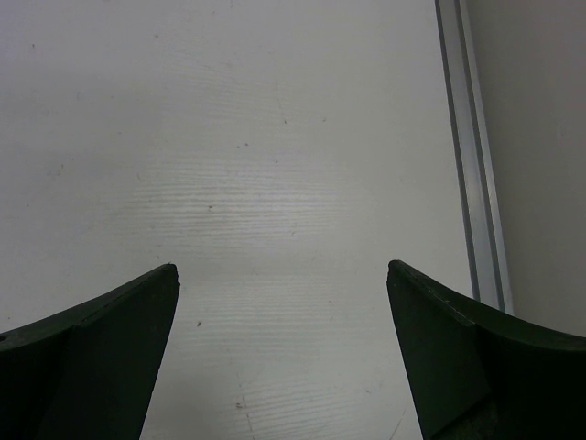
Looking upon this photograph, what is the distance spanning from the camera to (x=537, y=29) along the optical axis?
0.36 m

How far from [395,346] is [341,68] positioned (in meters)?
0.26

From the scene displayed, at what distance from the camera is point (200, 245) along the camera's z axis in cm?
27.1

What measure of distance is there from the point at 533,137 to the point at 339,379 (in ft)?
1.01

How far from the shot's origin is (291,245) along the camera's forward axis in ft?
0.96

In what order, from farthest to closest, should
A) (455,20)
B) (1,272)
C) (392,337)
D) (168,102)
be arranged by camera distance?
1. (455,20)
2. (392,337)
3. (168,102)
4. (1,272)

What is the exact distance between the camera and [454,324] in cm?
8.4

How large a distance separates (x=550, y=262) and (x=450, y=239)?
0.10 metres

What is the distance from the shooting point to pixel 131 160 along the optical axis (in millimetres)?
267

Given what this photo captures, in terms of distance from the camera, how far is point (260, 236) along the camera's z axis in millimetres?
286

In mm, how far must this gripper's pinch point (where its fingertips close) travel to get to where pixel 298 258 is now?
144

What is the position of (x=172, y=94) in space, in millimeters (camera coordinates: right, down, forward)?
(-97, -101, 285)

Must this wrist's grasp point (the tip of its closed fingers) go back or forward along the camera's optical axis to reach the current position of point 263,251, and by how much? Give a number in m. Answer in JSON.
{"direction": "forward", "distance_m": 0.136}

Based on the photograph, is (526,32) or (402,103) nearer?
(402,103)

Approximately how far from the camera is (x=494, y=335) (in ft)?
0.23

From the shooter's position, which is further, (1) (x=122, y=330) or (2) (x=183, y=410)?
(2) (x=183, y=410)

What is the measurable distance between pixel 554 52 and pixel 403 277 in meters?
0.36

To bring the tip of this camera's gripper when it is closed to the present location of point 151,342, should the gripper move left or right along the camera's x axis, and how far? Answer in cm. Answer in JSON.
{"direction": "left", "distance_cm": 4.3}

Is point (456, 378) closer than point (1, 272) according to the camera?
Yes

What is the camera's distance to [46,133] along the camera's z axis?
252 millimetres

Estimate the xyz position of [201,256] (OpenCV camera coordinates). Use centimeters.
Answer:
(-6.9, 2.5, 27.0)

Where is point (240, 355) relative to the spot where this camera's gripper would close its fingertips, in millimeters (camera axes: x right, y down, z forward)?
(-35, 78, 117)

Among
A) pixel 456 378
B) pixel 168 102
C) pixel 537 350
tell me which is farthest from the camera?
pixel 168 102

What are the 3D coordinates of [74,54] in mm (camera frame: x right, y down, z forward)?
(-165, -126, 268)

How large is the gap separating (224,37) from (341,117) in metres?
0.12

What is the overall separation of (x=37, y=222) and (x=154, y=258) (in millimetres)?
79

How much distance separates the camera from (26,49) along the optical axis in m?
0.26
